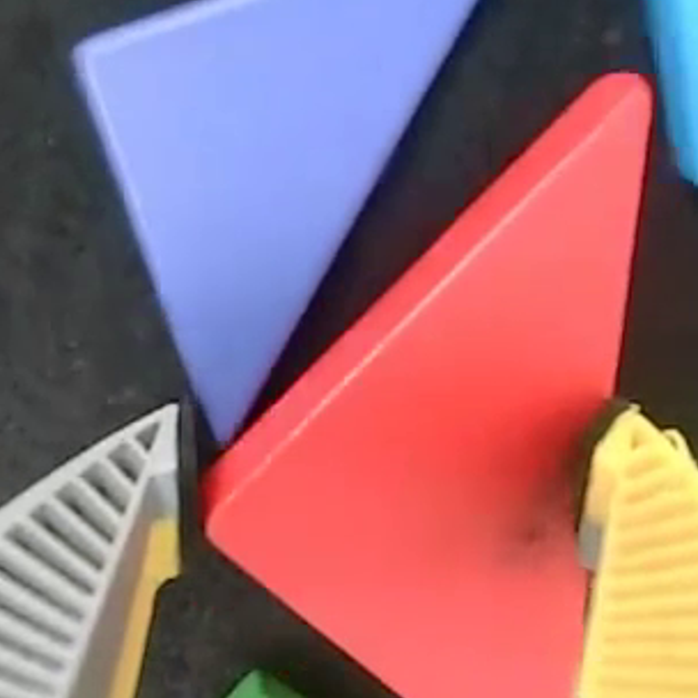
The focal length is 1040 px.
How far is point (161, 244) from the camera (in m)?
0.115
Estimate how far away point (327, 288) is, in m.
0.122
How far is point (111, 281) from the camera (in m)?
0.122
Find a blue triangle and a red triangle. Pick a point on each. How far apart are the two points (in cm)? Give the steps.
Blue triangle: at (253, 109), depth ≈ 11.1 cm
Red triangle: at (396, 499), depth ≈ 12.1 cm
Difference across the image ≈ 4.7 cm
Depth difference = 12.1 − 11.1 = 1.0 cm
Total distance = √(difference across the image² + depth difference²) = √(4.7² + 1.0²) = 4.8 cm
